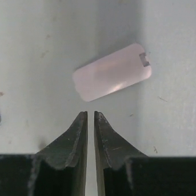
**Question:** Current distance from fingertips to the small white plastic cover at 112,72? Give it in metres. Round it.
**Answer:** 0.05

